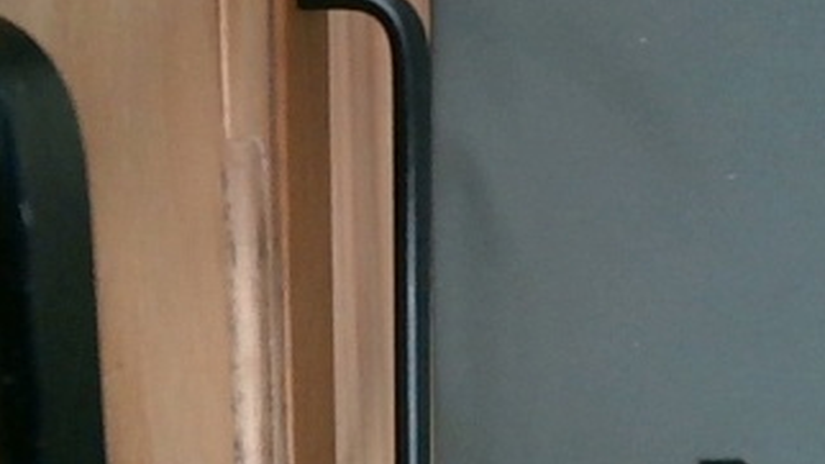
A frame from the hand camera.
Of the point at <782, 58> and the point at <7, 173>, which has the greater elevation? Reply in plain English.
The point at <7, 173> is higher.
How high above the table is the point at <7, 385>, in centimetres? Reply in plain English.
Its height is 29 cm.
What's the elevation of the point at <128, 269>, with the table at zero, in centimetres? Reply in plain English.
It's 22 cm up.
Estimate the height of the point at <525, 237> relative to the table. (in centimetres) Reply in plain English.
It's 0 cm up.
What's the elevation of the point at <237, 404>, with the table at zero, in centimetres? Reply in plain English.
Its height is 17 cm.
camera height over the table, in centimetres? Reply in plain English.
The camera is at 37 cm.
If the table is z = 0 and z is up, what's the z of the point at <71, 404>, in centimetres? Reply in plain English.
It's 28 cm up.
